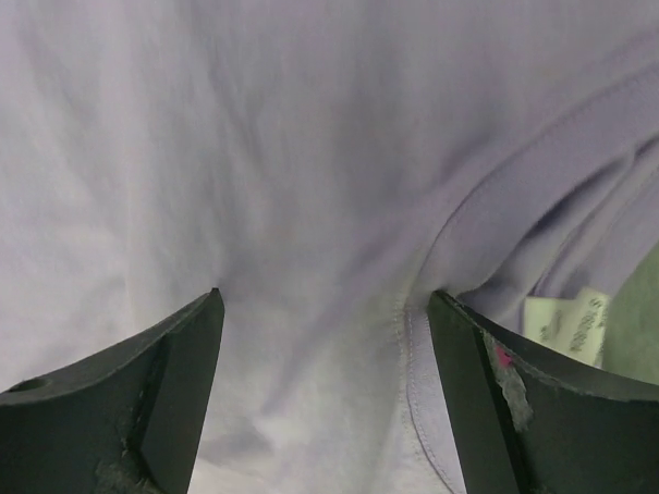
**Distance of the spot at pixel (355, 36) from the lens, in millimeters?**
About 131 millimeters.

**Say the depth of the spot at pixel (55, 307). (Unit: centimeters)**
Its depth is about 17.4 centimeters.

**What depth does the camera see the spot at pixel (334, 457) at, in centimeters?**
That's 18.0 centimeters.

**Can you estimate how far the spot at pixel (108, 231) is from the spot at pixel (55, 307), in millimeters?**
44 millimeters or so.

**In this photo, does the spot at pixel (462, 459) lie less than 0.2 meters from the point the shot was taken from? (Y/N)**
Y.

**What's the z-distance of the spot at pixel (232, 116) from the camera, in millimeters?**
The depth is 143 millimeters.

